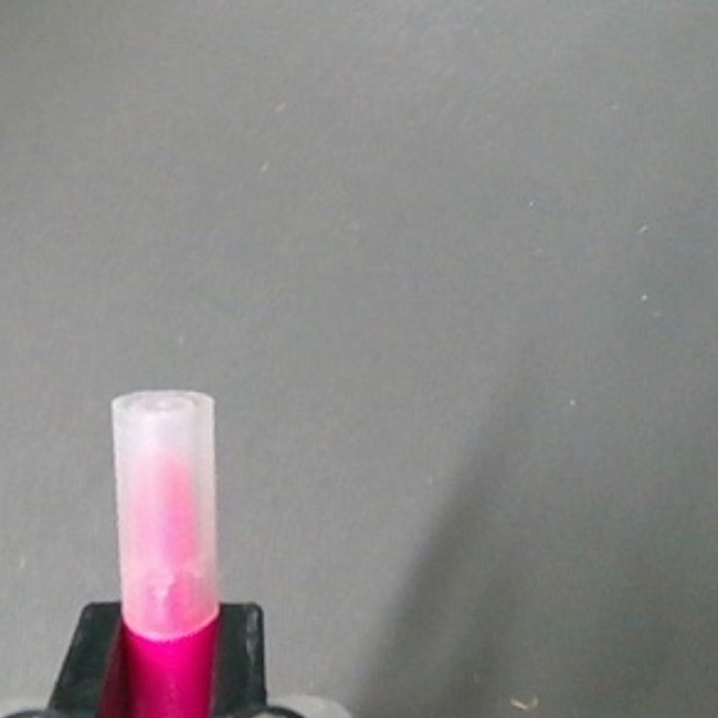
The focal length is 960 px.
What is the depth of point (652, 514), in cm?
34.2
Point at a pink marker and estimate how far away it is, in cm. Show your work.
Position in the image: (169, 714)
Edges: (130, 658), (216, 655)
Apparent span = √((216 − 130)² + (658 − 655)²) = 86 px
True span ≈ 1.3 cm
Depth = focal length × true span / apparent span = 960 × 1.3 / 86 = 14.5 cm
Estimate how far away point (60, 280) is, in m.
0.387
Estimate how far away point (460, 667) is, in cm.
33.5
